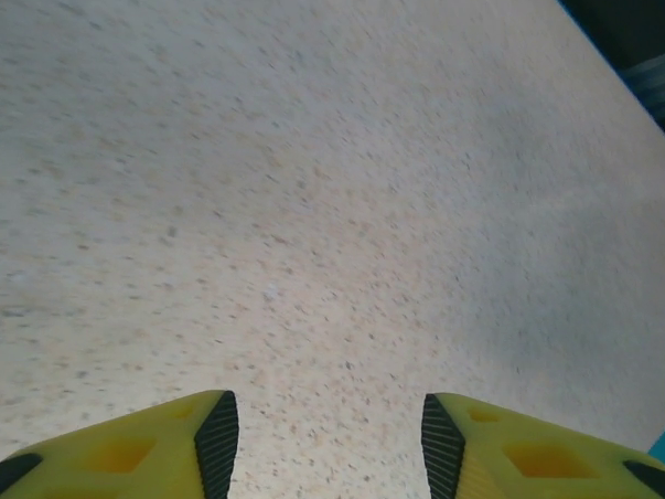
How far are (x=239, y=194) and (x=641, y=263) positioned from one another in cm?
55.4

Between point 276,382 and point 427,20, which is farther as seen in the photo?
point 427,20

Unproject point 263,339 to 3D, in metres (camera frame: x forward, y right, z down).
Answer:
(0.242, -0.039, 0.051)

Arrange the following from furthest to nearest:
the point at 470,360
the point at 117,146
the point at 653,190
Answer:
the point at 653,190
the point at 470,360
the point at 117,146

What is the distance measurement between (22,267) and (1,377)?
4.6cm

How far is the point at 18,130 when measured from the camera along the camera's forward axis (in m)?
0.184

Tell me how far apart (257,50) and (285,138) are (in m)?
0.055

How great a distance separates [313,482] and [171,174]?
0.636 ft

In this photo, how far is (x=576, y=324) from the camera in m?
0.448

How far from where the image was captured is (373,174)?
0.993ft

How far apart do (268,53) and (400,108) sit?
0.361 feet

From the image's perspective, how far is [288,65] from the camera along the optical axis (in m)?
0.270

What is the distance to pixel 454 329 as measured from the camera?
337 millimetres

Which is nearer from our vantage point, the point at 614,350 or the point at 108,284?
the point at 108,284

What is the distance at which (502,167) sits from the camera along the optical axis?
0.393 metres

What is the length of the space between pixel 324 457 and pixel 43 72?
252 mm

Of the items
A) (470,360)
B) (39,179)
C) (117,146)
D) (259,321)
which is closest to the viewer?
(39,179)

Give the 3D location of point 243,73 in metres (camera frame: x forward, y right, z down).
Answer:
(0.251, -0.052, -0.103)

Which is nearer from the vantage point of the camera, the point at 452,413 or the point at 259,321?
the point at 452,413

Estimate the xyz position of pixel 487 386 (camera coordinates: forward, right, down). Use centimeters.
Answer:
(35.5, 12.9, 11.4)

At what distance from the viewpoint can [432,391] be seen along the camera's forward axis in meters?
0.317

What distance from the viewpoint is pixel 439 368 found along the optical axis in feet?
1.060

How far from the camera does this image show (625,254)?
0.534m
